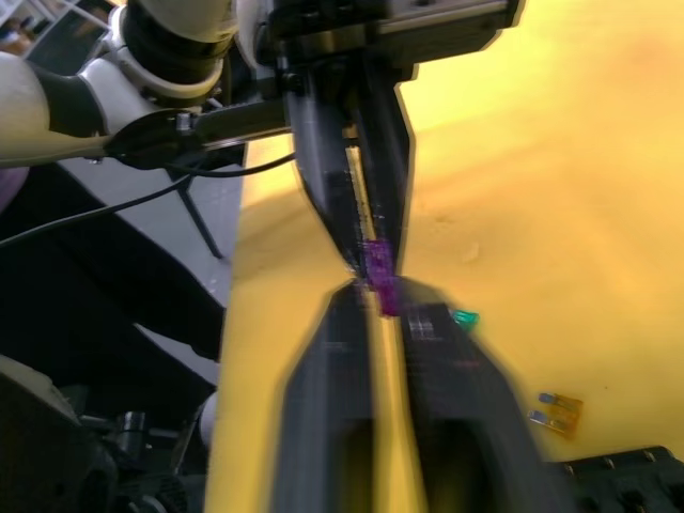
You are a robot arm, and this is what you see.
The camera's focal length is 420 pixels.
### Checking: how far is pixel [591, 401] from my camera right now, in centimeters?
18.6 cm.

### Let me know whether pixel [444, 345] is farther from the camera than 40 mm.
Yes.

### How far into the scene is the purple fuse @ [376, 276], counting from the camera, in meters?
0.094 m.

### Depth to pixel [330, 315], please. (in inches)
3.1 in.

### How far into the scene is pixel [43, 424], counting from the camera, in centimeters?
22.1 cm.

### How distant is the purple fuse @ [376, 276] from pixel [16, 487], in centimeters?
22.4 cm.

